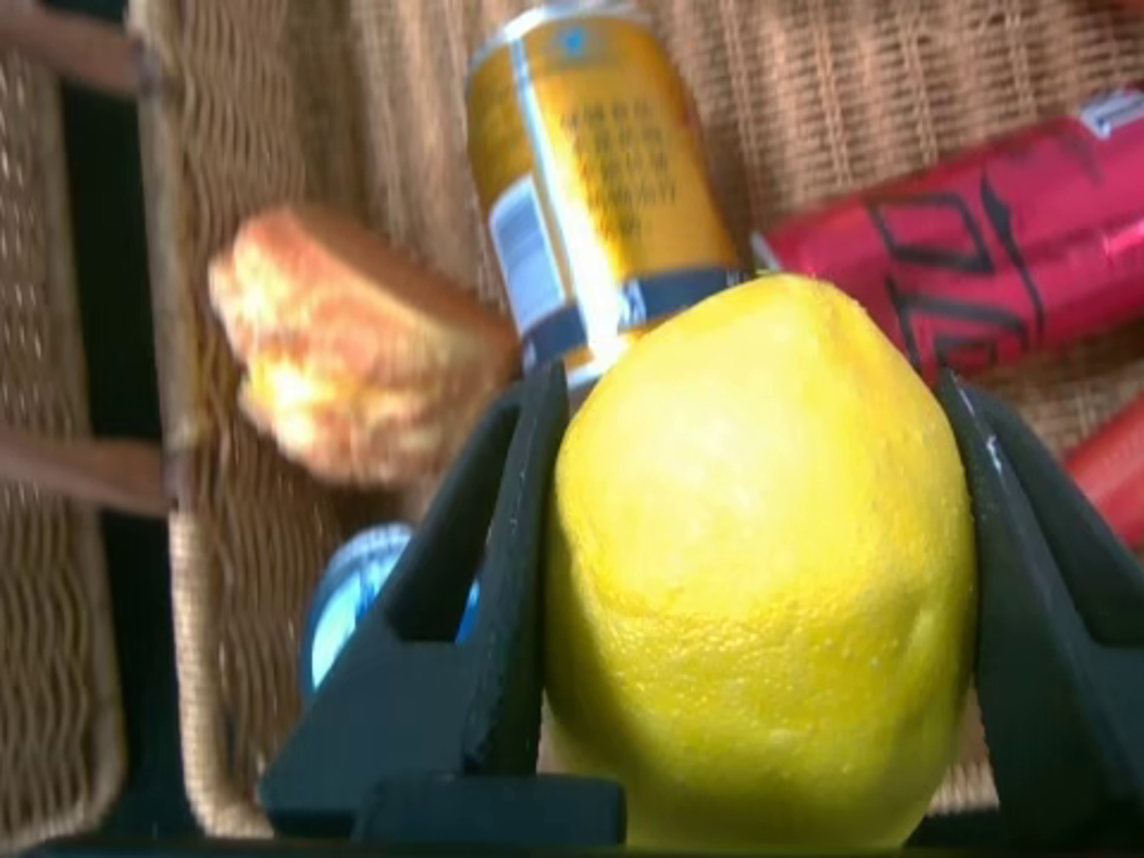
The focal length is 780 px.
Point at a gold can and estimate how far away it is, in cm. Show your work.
Position in the image: (611, 237)
Opposite edges: (487, 218), (704, 160)
Apparent size = √((704 − 487)² + (218 − 160)²) = 225 px
Physical size ≈ 5.9 cm
Depth = focal length × physical size ÷ apparent size = 780 × 5.9 ÷ 225 = 20.5 cm
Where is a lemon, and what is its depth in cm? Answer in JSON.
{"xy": [759, 570], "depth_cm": 9.0}
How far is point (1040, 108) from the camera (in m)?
0.25
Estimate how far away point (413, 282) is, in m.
0.20
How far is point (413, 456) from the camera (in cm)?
18.9
